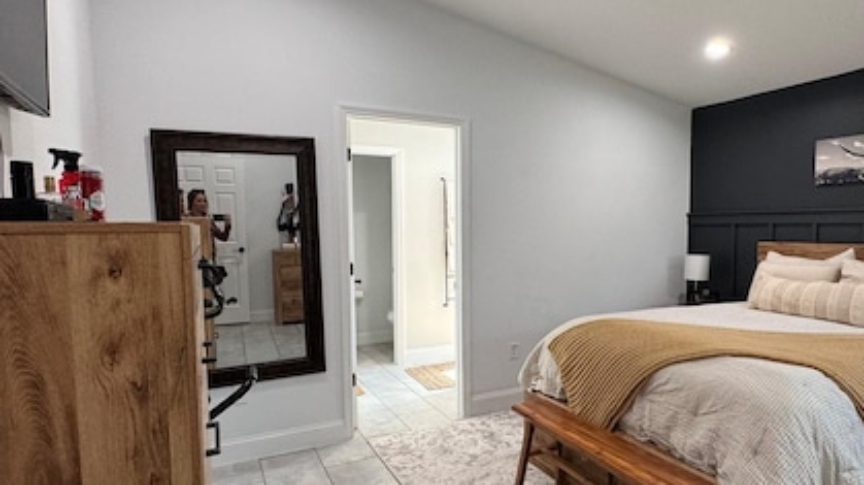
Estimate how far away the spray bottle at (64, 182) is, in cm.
135.6
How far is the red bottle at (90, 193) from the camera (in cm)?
139.2
